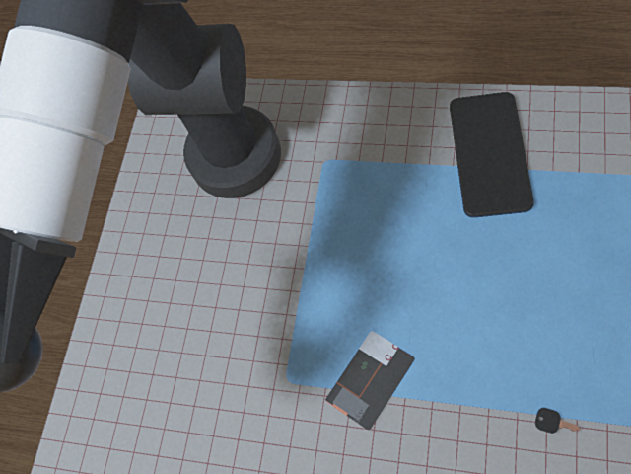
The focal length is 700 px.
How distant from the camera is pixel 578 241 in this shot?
28.43 inches

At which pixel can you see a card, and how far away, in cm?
(370, 380), 70.0 cm

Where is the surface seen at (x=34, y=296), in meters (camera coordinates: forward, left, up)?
(0.374, 0.151, -0.032)

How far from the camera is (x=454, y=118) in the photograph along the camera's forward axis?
0.798m

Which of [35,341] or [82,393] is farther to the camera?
[82,393]

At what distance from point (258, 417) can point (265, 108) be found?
374mm

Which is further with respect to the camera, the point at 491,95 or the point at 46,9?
the point at 491,95

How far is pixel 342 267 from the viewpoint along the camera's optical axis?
2.479 feet

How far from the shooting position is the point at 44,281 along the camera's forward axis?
375mm

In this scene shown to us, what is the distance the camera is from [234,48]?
674 mm

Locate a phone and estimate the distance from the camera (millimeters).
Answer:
(490, 155), 770 millimeters

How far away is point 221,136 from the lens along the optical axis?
73.6cm

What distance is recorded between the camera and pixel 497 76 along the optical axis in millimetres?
1687

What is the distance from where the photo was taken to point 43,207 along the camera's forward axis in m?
0.378

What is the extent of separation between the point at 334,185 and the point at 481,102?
0.193 meters

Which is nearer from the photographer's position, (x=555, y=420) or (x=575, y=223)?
(x=555, y=420)

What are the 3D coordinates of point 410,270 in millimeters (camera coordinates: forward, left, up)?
(741, -101, -35)

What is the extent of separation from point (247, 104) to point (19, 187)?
1.697 ft

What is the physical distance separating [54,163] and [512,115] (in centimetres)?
55.4

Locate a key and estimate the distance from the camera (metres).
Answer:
[552, 421], 0.653 metres
